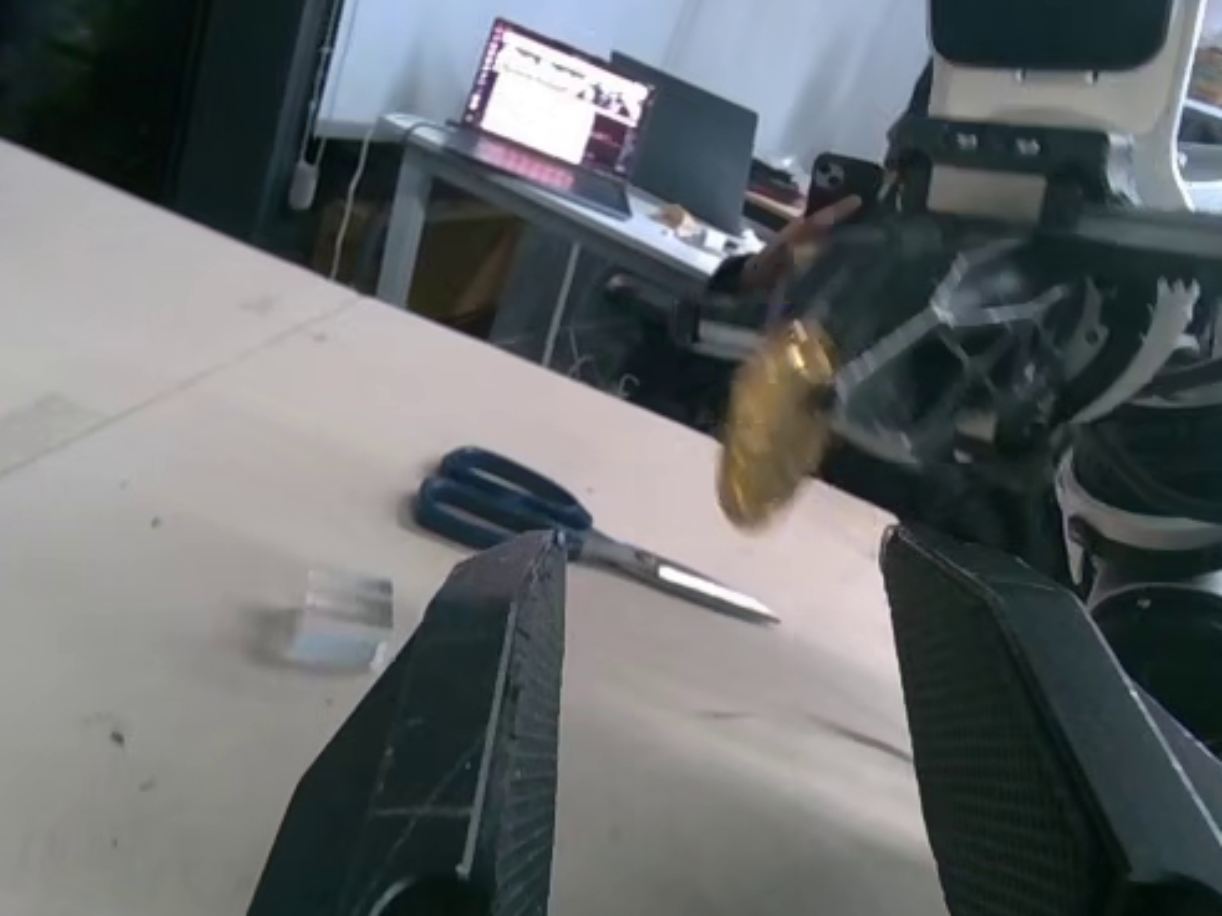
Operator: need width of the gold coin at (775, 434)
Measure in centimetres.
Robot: 1 cm
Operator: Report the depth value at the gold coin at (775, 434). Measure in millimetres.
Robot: 102 mm
